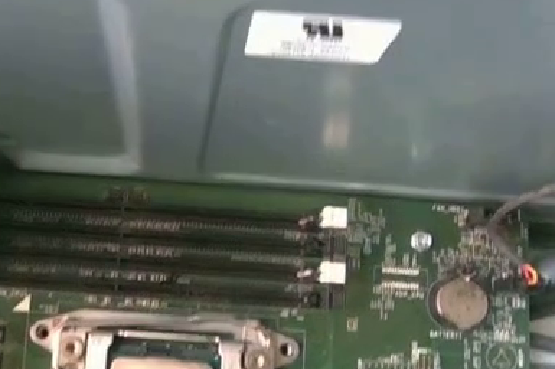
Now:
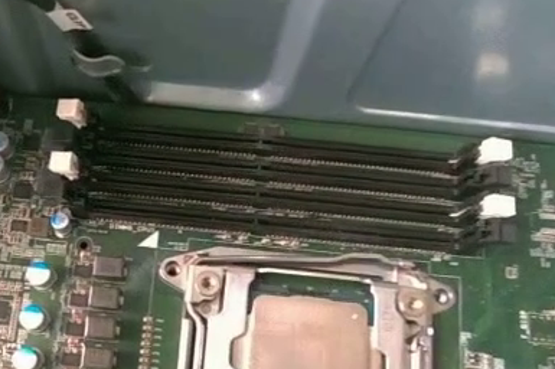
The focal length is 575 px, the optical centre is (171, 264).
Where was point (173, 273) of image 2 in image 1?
[44, 334]
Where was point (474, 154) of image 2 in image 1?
[319, 219]
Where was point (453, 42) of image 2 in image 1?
[273, 139]
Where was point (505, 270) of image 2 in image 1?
[346, 322]
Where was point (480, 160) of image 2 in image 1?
[323, 225]
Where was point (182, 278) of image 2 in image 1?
[51, 340]
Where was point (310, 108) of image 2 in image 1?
[170, 174]
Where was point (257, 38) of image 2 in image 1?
[99, 130]
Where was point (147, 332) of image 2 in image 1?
out of view
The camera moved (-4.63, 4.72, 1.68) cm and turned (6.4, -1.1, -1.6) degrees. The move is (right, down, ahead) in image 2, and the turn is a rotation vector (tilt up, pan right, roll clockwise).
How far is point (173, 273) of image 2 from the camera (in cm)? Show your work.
In image 1: (44, 334)
Lens distortion: small
Corrected for the turn = (44, 334) rotated by (-6.4, 1.1, 1.6) degrees = (50, 396)
Disparity in x = 50 - 173 = -123 px
Pixels from centre = 50 - 171 = -121 px
Depth = (focal length * move right - pixels from centre * move ahead) / disparity = (575 * (-4.63) - (-121) * 1.68) / (-123) = (-2662.25 - (-203.28)) / (-123) = -2458.97 / (-123) = 20.0 cm
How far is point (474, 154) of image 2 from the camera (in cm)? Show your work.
In image 1: (319, 219)
Lens distortion: small
Corrected for the turn = (319, 219) rotated by (-6.4, 1.1, 1.6) degrees = (331, 288)
Disparity in x = 331 - 474 = -143 px
Pixels from centre = 331 - 171 = 160 px
Depth = (focal length * move right - pixels from centre * move ahead) / disparity = (575 * (-4.63) - 160 * 1.68) / (-143) = (-2662.25 - 268.8) / (-143) = -2931.05 / (-143) = 20.5 cm
